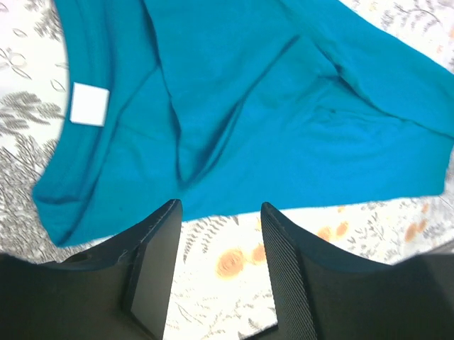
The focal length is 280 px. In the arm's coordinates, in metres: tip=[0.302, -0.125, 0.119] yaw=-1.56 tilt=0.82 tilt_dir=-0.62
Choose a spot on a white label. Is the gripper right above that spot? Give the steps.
White label: pixel (90, 99)
Spot straight below the gripper: (157, 170)
Error right in the picture ~ -0.045 m
Error up in the picture ~ 0.055 m
Picture right, in the arm's axes = (cos(yaw), sin(yaw)) = (cos(-1.56), sin(-1.56)) = (0.011, -1.000)
Picture up, in the arm's axes = (-sin(yaw), cos(yaw)) = (1.000, 0.011)
Move = error right * picture right + error up * picture up = -0.045 * (0.011, -1.000) + 0.055 * (1.000, 0.011) = (0.055, 0.046) m
Target = tip + move = (0.302, -0.125) + (0.055, 0.046) = (0.357, -0.079) m
Distance to move = sqrt(0.055**2 + 0.046**2) = 0.072 m
Lined up (within 0.02 m)? 0.072 >= 0.02, so no
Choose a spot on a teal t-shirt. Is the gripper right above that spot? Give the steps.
Teal t-shirt: pixel (246, 103)
Spot straight below the gripper: (157, 170)
Error right in the picture ~ 0.085 m
Error up in the picture ~ 0.054 m
Picture right, in the arm's axes = (cos(yaw), sin(yaw)) = (cos(-1.56), sin(-1.56)) = (0.011, -1.000)
Picture up, in the arm's axes = (-sin(yaw), cos(yaw)) = (1.000, 0.011)
Move = error right * picture right + error up * picture up = 0.085 * (0.011, -1.000) + 0.054 * (1.000, 0.011) = (0.055, -0.084) m
Target = tip + move = (0.302, -0.125) + (0.055, -0.084) = (0.357, -0.209) m
Distance to move = sqrt(0.055**2 + (-0.084)**2) = 0.100 m
Lined up (within 0.02 m)? 0.100 >= 0.02, so no
